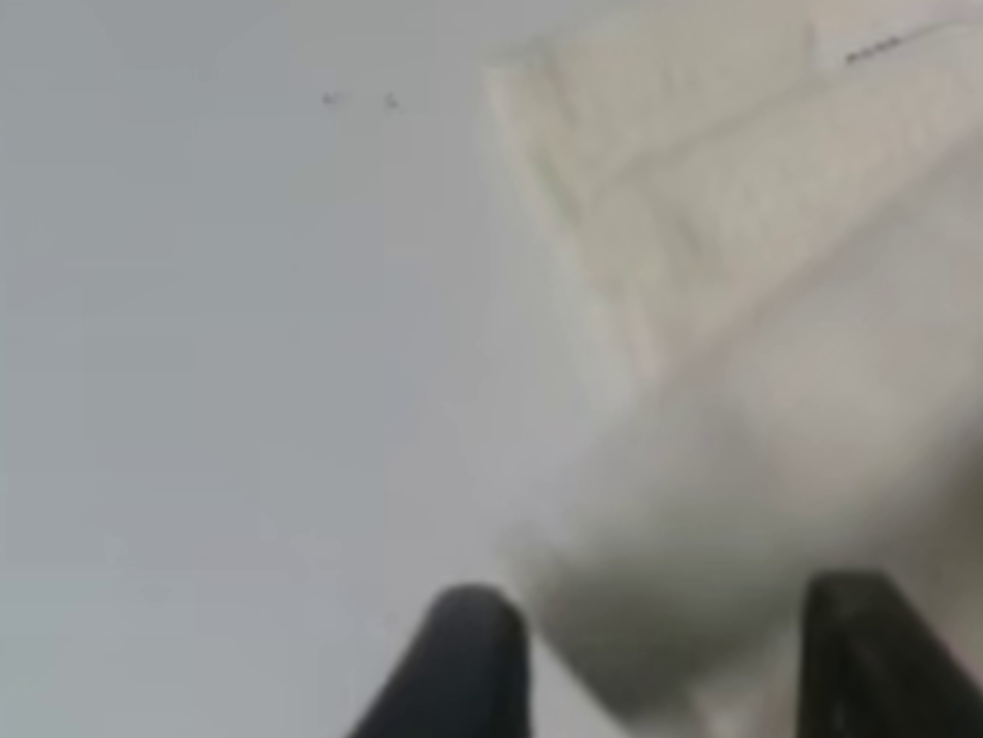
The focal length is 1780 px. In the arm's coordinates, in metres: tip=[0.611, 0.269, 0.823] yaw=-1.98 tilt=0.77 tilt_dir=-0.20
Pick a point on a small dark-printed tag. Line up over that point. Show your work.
Small dark-printed tag: pixel (928, 19)
Spot straight below the gripper: (763, 733)
Gap right in the image ≈ 0.024 m
Gap up in the image ≈ 0.085 m
Image right, in the arm's axes = (cos(yaw), sin(yaw)) = (cos(-1.98), sin(-1.98)) = (-0.398, -0.917)
Image up, in the arm's axes = (-sin(yaw), cos(yaw)) = (0.917, -0.398)
Move = gap right * image right + gap up * image up = 0.024 * (-0.398, -0.917) + 0.085 * (0.917, -0.398) = (0.068, -0.056) m
Goal = tip + move = (0.611, 0.269) + (0.068, -0.056) = (0.679, 0.213) m
Length of the move = sqrt(0.068^2 + (-0.056)^2) = 0.088 m
Already lined up (within 0.02 m)? 0.088 >= 0.02, so no
